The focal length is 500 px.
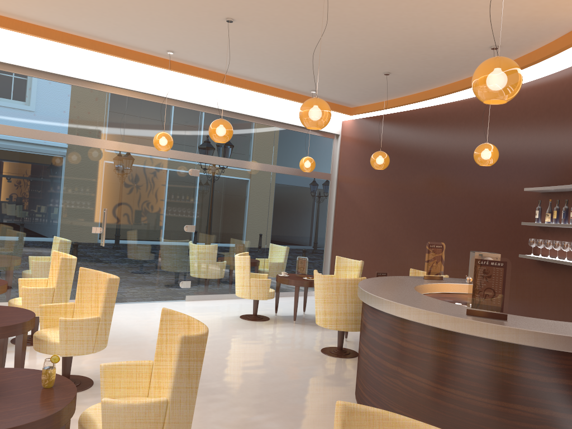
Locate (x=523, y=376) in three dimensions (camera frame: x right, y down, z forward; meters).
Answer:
(1.49, 1.01, 3.10)

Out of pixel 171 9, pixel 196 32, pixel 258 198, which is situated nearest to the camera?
pixel 171 9

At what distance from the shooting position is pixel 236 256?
7745 mm

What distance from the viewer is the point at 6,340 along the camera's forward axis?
172 inches

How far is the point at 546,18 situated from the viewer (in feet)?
17.4

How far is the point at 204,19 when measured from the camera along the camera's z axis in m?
6.11

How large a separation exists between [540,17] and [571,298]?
10.5 feet

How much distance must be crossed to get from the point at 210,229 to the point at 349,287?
390 cm

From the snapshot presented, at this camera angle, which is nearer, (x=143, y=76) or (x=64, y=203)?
(x=64, y=203)

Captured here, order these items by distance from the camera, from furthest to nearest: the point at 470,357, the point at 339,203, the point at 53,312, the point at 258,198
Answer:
the point at 339,203, the point at 258,198, the point at 53,312, the point at 470,357

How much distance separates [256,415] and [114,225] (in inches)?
193

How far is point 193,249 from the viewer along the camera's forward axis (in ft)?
29.2

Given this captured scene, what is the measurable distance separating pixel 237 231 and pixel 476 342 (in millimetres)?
6555

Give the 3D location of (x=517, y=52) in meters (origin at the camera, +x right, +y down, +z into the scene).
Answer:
(2.97, -2.08, 6.36)

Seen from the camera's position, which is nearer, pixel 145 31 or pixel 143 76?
pixel 145 31

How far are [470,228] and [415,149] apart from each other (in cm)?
193

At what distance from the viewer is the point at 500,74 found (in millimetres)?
2985

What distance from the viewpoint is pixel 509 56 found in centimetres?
654

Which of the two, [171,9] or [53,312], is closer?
[53,312]

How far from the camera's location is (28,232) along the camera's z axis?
730 cm

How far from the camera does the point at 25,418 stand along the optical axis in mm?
2238

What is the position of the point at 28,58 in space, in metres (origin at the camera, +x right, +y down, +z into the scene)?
(-3.70, -2.24, 7.12)

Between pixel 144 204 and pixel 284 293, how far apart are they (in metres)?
3.45
